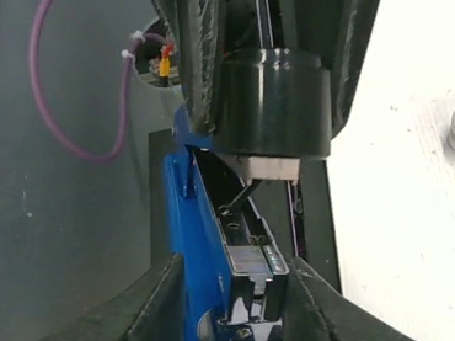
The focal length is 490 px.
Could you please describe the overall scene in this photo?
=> A blue and black device, open along its top, sits in the middle of the view with dark gripper-like fingers near the bottom edge. Above it is a shiny black cylindrical part, and a purple cable loops at the upper left. The background is dark grey on the left and bright white on the right.
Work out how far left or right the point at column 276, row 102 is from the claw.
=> Around 1.1 cm right.
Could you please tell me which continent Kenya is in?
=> Kenya is in Africa.
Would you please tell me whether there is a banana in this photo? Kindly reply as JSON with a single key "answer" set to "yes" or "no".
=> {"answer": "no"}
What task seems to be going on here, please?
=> A gripper seems to be holding or working on a blue and black device beneath a black cylindrical part.
